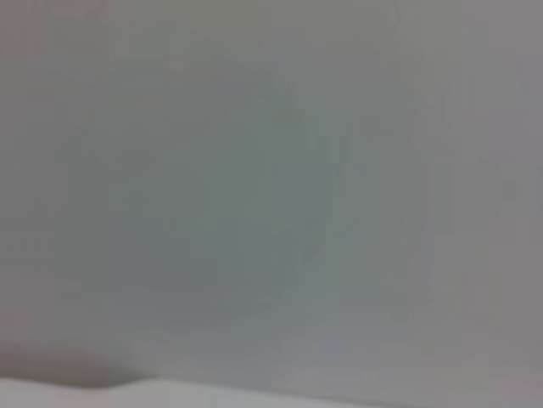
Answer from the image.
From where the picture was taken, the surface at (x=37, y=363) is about 40.1 cm away.
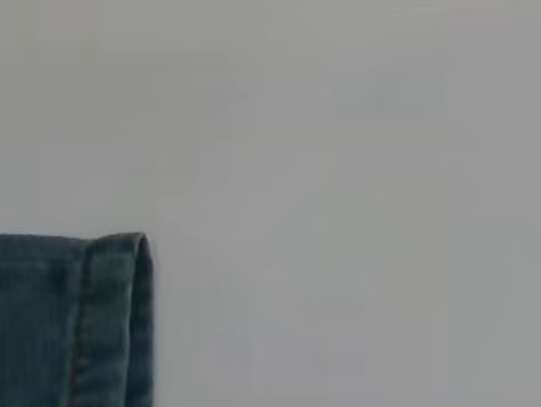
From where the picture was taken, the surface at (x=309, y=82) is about 41.4 cm away.
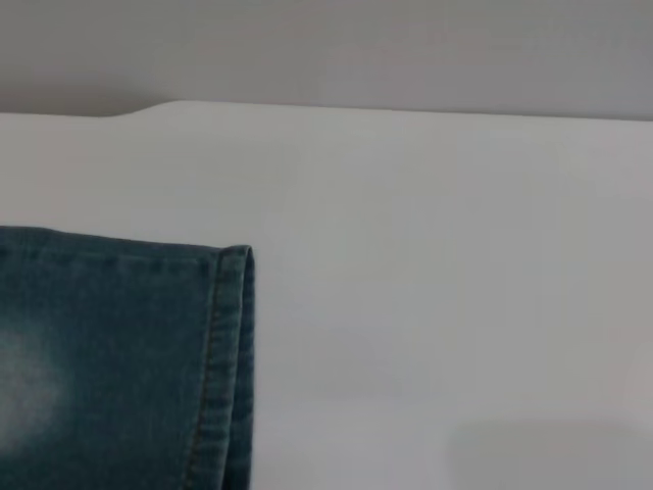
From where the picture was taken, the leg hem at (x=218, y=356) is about 33.2 cm away.
